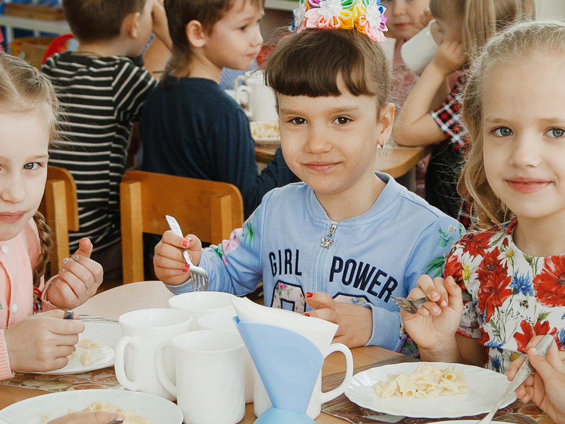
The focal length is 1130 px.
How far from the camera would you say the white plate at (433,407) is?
I'd estimate 116.2 centimeters.
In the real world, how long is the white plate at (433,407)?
17.7 centimeters or so.
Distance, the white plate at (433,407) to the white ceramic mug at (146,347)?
Approximately 30.1 centimeters.
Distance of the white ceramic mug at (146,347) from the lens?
About 117.0 centimeters.
